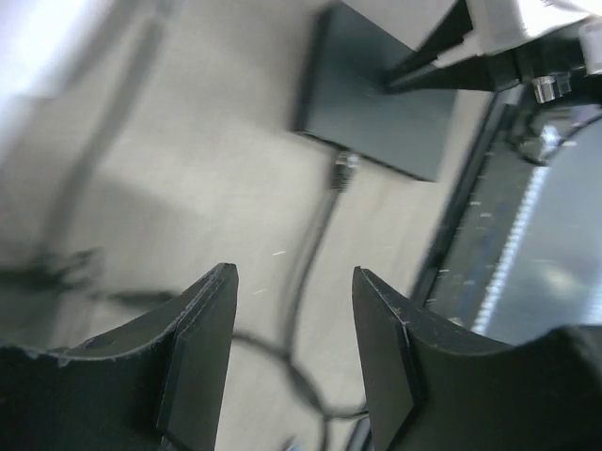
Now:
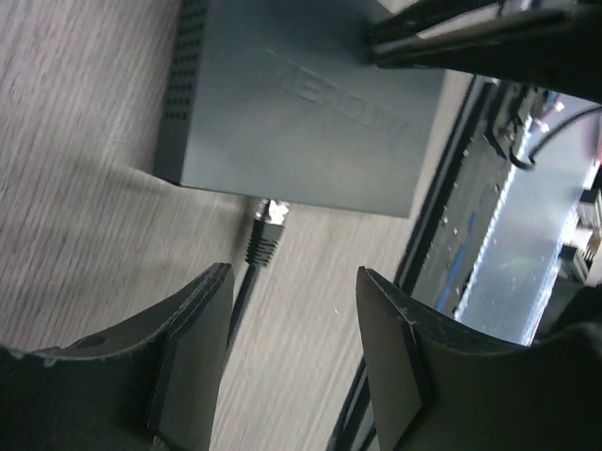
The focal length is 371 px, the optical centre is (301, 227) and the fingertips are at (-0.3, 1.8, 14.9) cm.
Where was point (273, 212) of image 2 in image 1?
[349, 159]
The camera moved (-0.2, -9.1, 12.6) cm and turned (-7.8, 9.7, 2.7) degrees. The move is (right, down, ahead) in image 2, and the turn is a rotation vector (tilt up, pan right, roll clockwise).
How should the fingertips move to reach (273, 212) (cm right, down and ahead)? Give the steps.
In image 1: (349, 159)
Lens distortion: small
With the camera's turn undone = (349, 159) rotated by (7.8, -9.7, -2.7) degrees = (282, 105)
Disparity in y = 105 - 212 = -107 px
Pixels from centre = 105 - 227 = -122 px
Depth = (focal length · move down - pixels from centre · move ahead) / disparity = (371 · (-9.1) - (-122) · 12.6) / (-107) = (-3376.1 - (-1537.2)) / (-107) = -1838.9 / (-107) = 17.2 cm
Right of the camera = (x - centre x) · depth / focal length = (273 - 301) · 17.2 / 371 = -1.3 cm
Down from the camera = (y - centre y) · depth / focal length = (212 - 227) · 17.2 / 371 = -0.7 cm
Offset = (right, down, depth) - fingertips = (-1.3, -0.7, 17.2) - (-0.3, 1.8, 14.9) = (-1.0, -2.5, 2.3) cm
Between the fingers? no
